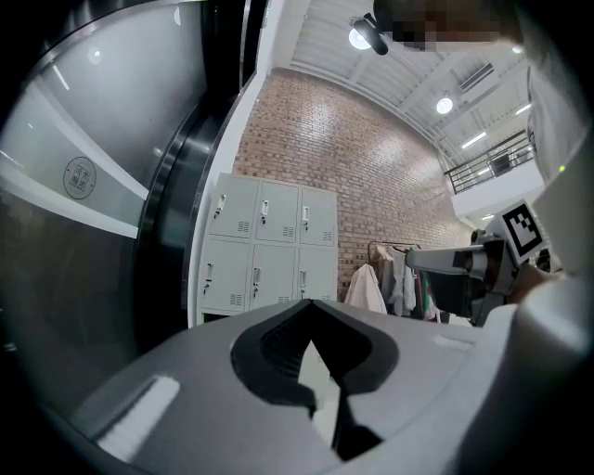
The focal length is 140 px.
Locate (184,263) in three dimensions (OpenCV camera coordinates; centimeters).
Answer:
(-48.8, 11.8, 50.1)

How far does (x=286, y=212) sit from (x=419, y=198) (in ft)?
9.91

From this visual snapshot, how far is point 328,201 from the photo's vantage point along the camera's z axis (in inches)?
37.92

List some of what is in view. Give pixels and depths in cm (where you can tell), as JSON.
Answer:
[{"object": "red brick wall", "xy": [371, 159], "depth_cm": 198.5}, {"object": "white ribbed ceiling", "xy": [408, 75]}]

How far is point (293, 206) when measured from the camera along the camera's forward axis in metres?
0.87

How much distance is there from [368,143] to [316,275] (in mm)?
2515

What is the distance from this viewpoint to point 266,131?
1.48 metres

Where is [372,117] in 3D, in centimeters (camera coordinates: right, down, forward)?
(173.3, -275.2, 244.7)

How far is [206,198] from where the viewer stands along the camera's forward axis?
71.4 centimetres

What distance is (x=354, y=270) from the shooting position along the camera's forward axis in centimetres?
146.0

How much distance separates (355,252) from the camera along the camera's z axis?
1.51 m

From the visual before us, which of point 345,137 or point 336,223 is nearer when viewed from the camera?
point 336,223

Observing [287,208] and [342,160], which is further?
[342,160]

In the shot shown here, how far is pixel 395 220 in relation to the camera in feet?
6.15

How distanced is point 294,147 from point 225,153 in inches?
35.20

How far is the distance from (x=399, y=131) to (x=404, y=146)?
688 millimetres

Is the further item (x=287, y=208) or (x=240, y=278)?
(x=287, y=208)

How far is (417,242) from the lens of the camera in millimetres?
2002
